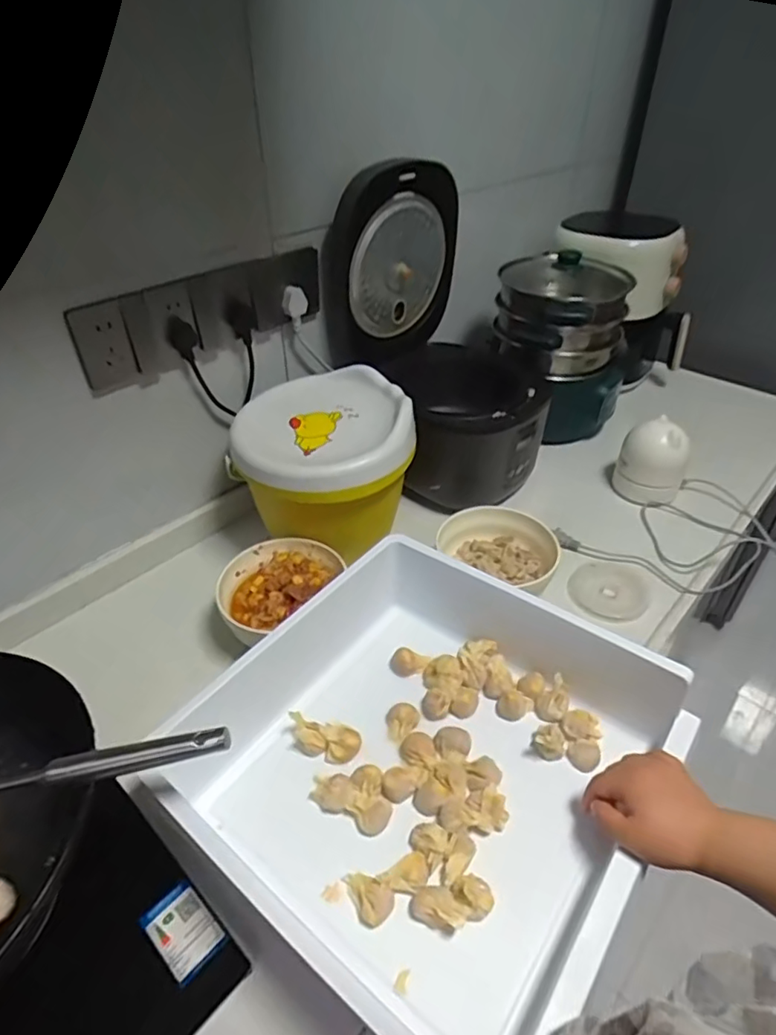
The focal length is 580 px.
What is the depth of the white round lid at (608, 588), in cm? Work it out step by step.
Edge pixels: (567, 592), (650, 592)
Actual span ~ 11.1 cm
Span in pixels = 650 - 567 = 83 px
Distance = focal length * actual span / span in pixels = 580 * 11.1 / 83 = 77.6 cm
